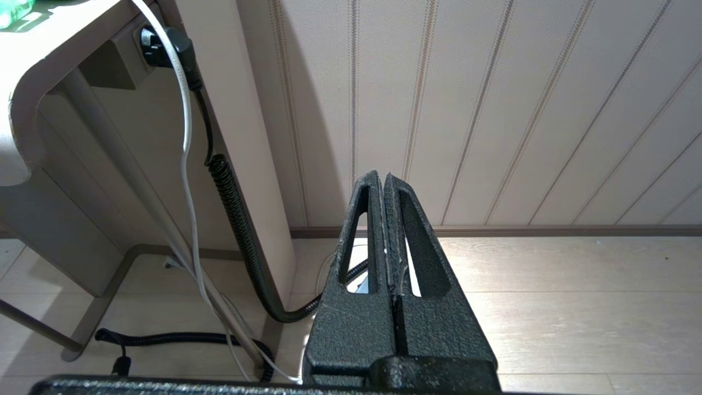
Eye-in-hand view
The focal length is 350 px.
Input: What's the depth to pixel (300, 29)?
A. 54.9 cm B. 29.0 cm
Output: A
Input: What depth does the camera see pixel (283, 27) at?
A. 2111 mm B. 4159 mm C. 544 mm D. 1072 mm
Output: C
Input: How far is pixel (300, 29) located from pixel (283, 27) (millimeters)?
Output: 27 mm
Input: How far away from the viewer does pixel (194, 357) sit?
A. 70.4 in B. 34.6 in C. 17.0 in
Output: B
